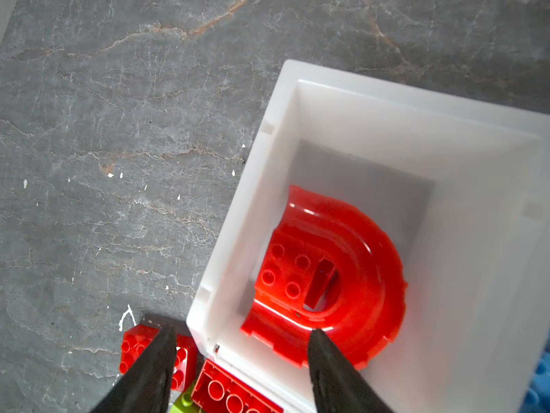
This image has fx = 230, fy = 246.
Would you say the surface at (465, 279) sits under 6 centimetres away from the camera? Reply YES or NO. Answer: NO
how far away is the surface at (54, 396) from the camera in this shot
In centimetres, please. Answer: 21 centimetres
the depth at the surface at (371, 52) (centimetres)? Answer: 20 centimetres
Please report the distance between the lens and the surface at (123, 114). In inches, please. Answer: 9 inches
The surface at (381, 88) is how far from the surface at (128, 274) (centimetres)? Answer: 24 centimetres
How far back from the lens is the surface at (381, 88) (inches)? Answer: 5 inches
